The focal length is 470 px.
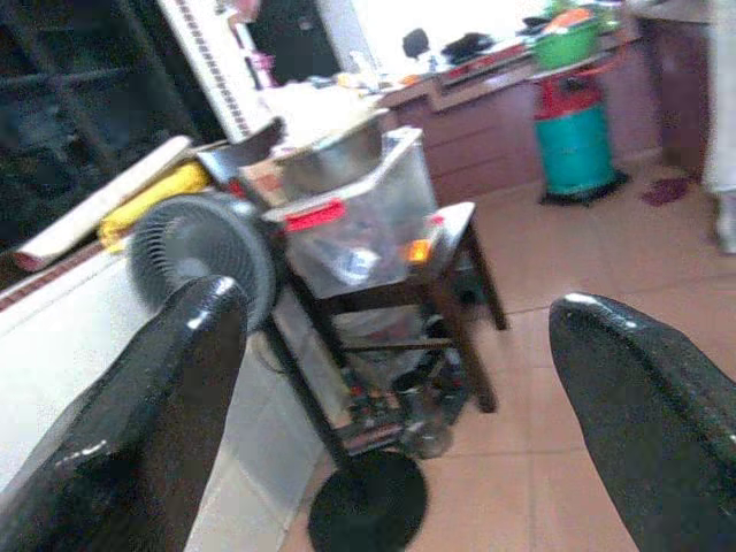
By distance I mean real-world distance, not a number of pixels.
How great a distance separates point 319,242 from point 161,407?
0.956 meters

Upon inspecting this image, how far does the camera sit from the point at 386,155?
3.435ft

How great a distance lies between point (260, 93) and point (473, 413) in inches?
41.20

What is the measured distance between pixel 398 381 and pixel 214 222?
1.956 feet

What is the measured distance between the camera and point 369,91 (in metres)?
1.012

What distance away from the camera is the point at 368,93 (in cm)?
99.4

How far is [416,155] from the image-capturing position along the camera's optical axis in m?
1.194

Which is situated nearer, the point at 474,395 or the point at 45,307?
the point at 45,307

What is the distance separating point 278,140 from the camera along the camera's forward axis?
1283 mm

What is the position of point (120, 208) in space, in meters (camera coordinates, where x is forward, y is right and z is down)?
(0.892, -0.482, -0.128)

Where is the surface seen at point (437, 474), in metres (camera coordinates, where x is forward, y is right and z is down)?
(1.071, 0.150, 0.456)

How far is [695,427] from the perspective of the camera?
2.40 inches

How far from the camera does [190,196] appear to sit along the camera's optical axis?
2.369ft

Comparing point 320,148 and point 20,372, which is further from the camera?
point 320,148

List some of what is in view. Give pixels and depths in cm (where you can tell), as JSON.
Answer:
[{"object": "fan", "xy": [205, 244], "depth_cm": 72.9}, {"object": "clear bin", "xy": [355, 223]}]

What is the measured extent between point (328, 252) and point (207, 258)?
334mm

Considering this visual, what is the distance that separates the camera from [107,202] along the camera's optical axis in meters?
0.872

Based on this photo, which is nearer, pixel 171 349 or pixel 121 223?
pixel 171 349
